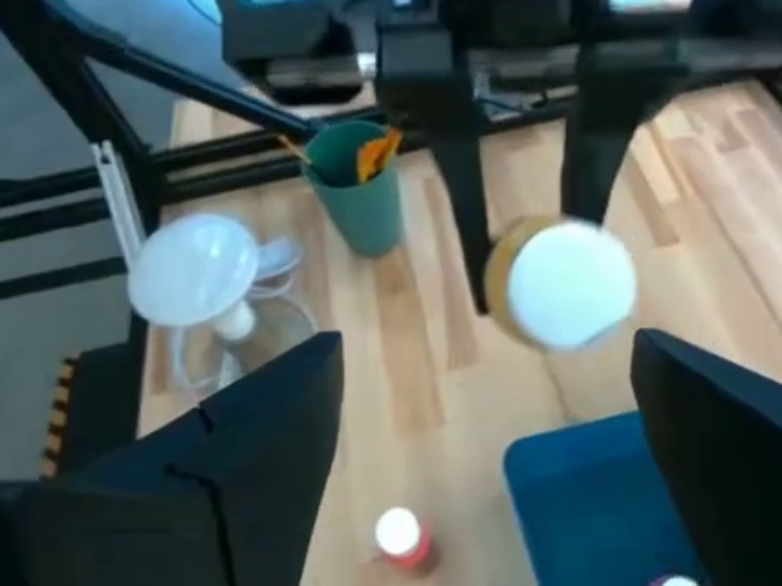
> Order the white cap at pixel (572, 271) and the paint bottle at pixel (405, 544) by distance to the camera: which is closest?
the white cap
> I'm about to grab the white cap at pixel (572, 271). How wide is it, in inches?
1.0in
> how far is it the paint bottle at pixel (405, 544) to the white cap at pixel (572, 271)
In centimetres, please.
30.6cm
